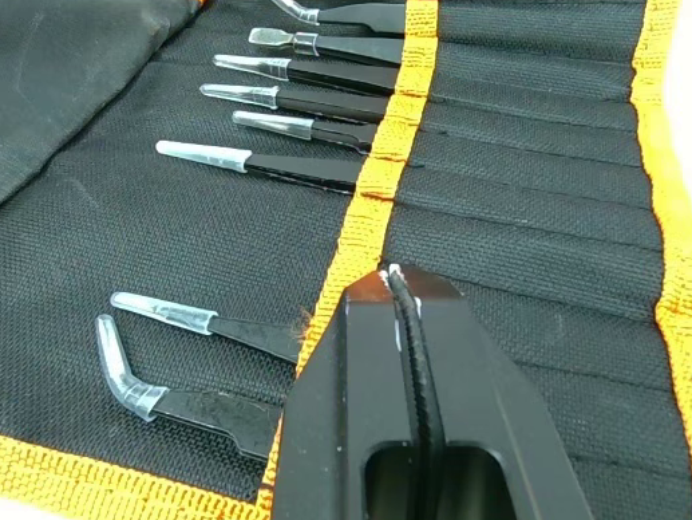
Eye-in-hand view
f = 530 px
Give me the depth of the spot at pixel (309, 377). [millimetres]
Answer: 67 mm
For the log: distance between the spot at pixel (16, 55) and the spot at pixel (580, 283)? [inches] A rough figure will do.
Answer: 6 in
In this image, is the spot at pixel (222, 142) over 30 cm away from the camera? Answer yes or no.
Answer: no
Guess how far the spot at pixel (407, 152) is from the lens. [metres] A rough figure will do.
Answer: 0.13 m
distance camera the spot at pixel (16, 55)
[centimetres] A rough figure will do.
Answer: 14 cm
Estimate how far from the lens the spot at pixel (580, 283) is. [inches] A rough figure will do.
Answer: 4 in
